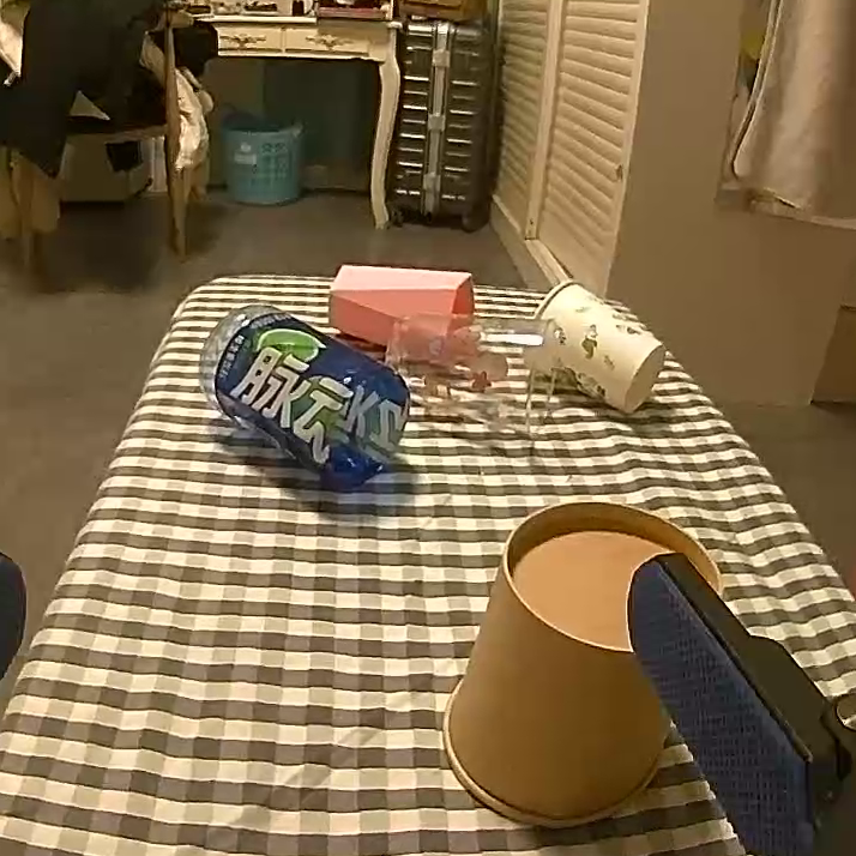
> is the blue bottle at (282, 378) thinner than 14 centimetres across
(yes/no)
Yes.
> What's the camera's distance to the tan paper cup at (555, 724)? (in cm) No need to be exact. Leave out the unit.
20
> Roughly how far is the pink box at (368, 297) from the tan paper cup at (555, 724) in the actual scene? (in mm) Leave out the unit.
363
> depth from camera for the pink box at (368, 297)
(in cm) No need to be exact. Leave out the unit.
53
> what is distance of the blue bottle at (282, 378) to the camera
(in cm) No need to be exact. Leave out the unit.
39
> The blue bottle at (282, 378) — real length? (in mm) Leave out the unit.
124
